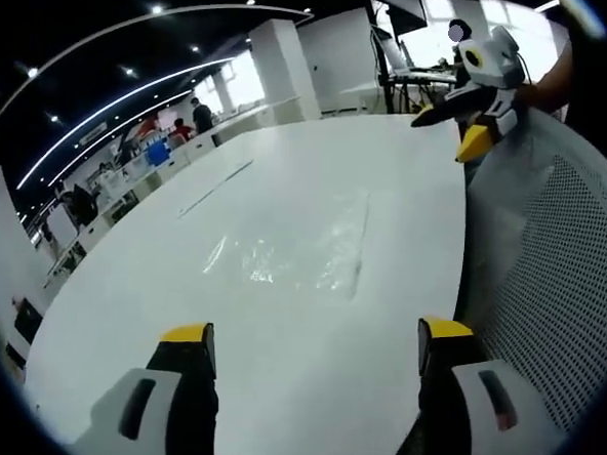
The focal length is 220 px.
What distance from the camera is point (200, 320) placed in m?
0.24

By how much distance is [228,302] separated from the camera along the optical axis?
0.25 m

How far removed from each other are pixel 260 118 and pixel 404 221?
10.222 feet

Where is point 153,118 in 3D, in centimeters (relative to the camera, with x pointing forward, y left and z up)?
(401.5, 387.0, 272.1)

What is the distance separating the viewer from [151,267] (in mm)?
371

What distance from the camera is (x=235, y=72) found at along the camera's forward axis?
13.581ft

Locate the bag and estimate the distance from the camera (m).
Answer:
(288,253), 0.288 m

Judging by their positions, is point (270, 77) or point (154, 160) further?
point (270, 77)

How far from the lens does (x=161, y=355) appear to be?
6.9 cm

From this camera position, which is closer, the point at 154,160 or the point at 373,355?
the point at 373,355

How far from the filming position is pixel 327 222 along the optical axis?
31.4 centimetres

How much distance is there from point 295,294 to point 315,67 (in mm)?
5383

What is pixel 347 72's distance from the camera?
3.78 m

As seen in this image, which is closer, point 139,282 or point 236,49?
point 139,282

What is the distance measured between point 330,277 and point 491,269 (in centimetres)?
18.3

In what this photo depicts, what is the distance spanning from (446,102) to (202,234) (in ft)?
1.55

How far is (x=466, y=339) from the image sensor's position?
0.07 metres

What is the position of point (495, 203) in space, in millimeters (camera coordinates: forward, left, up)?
(188, -236, 29)
